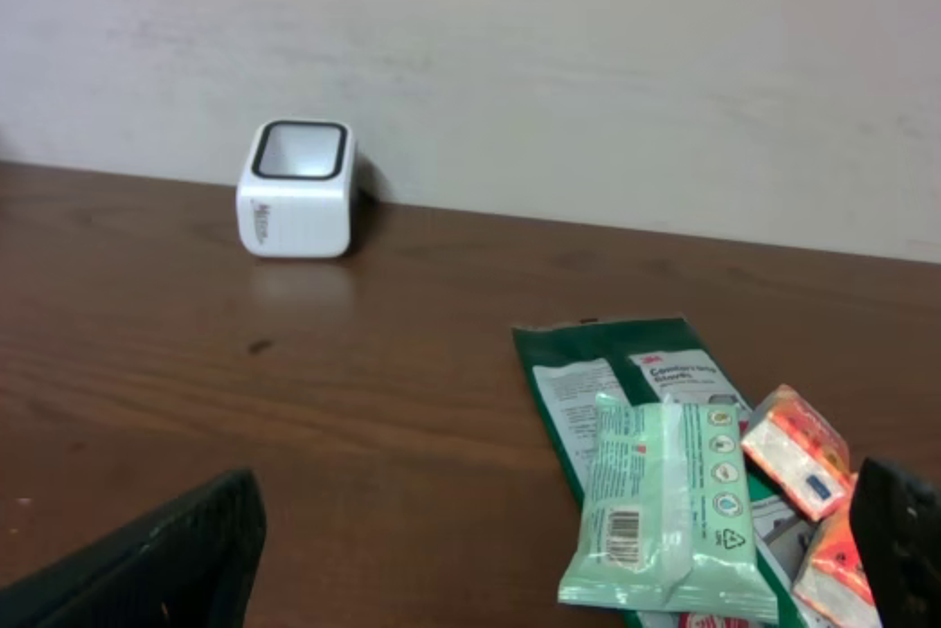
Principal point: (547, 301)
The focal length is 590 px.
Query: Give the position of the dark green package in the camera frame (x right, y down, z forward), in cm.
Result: [6.2, 4.0, 39.7]
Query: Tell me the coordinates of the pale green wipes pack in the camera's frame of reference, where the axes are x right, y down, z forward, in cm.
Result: [5.0, 10.3, 24.2]
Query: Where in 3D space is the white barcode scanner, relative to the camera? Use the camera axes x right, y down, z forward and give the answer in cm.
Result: [-20.4, -9.2, 47.0]
